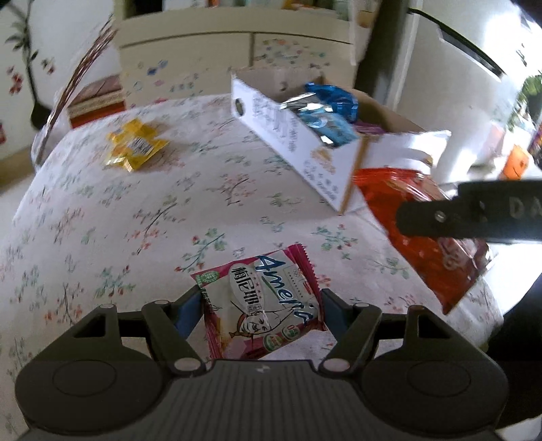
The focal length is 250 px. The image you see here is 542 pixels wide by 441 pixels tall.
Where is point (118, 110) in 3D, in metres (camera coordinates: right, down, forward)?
(-0.398, -0.337, 0.553)

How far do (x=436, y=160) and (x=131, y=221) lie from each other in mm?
375

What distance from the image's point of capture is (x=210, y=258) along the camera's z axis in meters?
0.201

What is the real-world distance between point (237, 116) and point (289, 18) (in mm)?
257

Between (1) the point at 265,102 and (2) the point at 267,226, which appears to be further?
(1) the point at 265,102

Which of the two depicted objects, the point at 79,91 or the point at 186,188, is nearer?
the point at 186,188

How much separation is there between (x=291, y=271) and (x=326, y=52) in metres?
0.533

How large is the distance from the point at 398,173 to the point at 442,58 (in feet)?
1.894

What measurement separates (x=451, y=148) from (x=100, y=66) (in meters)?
1.241

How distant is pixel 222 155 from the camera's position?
305mm

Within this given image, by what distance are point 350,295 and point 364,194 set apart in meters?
0.086

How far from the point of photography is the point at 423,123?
1.766ft

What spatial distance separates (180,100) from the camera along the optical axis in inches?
17.20

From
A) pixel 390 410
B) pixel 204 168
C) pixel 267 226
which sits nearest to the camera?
pixel 390 410

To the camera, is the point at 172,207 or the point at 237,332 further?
the point at 172,207

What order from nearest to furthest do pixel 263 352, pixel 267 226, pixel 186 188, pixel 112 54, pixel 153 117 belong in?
pixel 263 352 → pixel 267 226 → pixel 186 188 → pixel 153 117 → pixel 112 54

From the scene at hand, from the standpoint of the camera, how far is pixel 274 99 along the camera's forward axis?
40.9cm

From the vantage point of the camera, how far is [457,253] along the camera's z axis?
114mm

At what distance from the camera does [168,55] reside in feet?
1.207

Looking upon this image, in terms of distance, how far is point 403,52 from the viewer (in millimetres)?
403

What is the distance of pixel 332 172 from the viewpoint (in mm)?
227

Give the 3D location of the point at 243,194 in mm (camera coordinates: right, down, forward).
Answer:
(-20, -40, 257)

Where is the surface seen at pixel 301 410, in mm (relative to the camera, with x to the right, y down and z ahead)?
(8, 39, 45)
